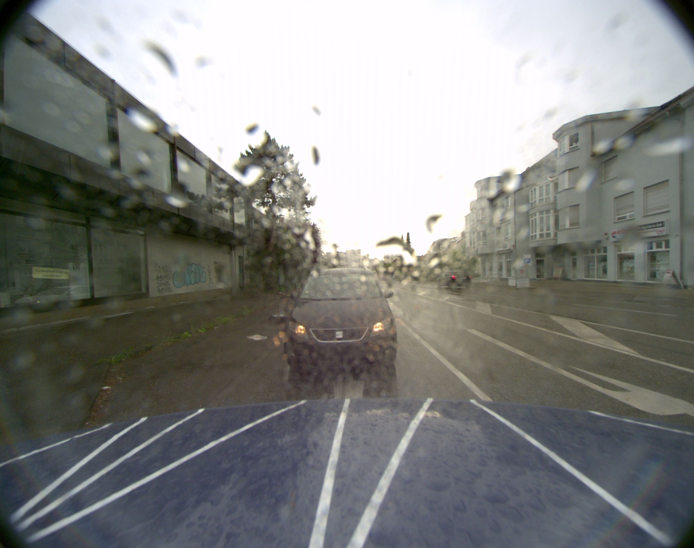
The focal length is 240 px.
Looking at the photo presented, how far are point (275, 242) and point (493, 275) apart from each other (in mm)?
26057

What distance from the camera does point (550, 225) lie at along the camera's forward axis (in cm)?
2080

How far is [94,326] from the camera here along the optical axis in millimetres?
7119

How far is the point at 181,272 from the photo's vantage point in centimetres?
1206

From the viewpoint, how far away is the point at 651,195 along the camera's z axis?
560 inches

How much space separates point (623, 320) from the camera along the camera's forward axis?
727 cm

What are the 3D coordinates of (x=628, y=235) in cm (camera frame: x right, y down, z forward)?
(1775, -263, 1547)

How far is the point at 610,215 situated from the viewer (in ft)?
55.6

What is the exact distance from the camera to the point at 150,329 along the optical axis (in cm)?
706

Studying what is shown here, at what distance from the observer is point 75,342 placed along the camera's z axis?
5699mm

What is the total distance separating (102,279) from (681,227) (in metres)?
27.4

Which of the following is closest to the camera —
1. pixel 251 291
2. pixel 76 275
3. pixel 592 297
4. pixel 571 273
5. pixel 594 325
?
pixel 594 325

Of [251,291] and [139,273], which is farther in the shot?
[251,291]

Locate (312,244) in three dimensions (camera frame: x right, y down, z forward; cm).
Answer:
(-456, -411, 3118)

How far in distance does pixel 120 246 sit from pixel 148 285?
2.49 m

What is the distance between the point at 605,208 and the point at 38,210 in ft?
97.4

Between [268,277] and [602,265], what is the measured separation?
25.2 meters

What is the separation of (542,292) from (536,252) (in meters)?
9.59

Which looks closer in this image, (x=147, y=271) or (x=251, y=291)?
(x=147, y=271)

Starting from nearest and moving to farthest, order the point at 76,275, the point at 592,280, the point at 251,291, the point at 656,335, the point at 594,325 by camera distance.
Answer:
the point at 656,335, the point at 594,325, the point at 76,275, the point at 251,291, the point at 592,280

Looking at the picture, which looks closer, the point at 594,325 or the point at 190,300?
the point at 594,325

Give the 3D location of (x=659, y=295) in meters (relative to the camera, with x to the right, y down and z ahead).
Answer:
(15.19, 0.90, 11.92)

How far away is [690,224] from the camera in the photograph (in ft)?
40.7
